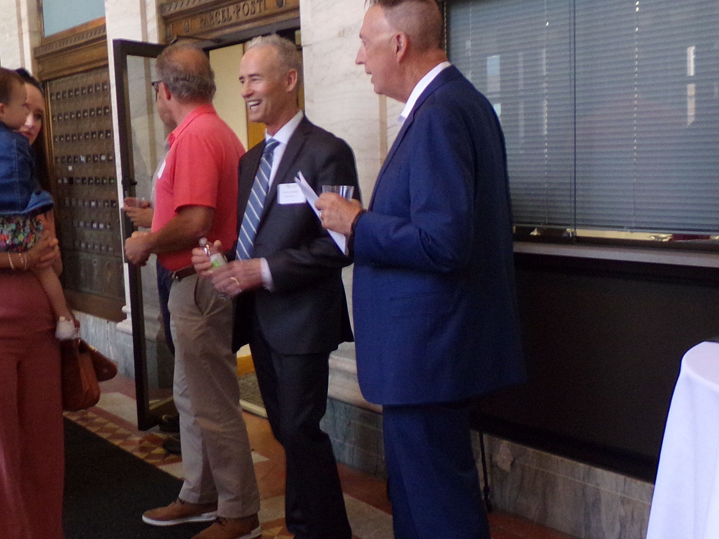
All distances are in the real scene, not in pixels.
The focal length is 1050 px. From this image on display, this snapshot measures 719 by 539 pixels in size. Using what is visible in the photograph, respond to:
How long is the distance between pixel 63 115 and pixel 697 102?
20.1 feet

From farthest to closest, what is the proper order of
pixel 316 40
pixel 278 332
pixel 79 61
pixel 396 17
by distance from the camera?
pixel 79 61 → pixel 316 40 → pixel 278 332 → pixel 396 17

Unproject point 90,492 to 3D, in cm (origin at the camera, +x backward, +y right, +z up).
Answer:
(-476, -125, -104)

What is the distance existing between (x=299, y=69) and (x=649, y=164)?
1340mm

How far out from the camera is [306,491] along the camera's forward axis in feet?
11.4

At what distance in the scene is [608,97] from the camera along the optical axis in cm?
402

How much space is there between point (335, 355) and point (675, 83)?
6.92 ft

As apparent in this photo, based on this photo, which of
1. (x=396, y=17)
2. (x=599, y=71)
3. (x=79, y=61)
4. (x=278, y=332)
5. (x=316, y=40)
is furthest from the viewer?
(x=79, y=61)

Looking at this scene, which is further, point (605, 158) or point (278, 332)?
point (605, 158)

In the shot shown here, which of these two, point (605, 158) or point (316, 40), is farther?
point (316, 40)

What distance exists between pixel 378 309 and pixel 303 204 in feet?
2.35

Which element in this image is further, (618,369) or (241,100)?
(241,100)

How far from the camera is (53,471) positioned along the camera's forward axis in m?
3.29

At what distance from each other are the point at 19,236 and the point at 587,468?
225 cm

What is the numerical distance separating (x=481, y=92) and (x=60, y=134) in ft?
17.5

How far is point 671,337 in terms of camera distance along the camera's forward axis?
148 inches

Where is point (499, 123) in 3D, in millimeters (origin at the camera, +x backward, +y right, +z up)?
(-3609, 467, 489)

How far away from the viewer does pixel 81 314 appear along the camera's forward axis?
8732 mm

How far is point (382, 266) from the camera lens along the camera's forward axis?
109 inches

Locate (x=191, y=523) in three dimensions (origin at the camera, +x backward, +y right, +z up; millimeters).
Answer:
(-4298, -700, -1061)

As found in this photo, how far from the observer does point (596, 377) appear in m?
4.05

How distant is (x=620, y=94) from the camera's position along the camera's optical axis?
3.98 m

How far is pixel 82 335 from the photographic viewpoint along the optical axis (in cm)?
887
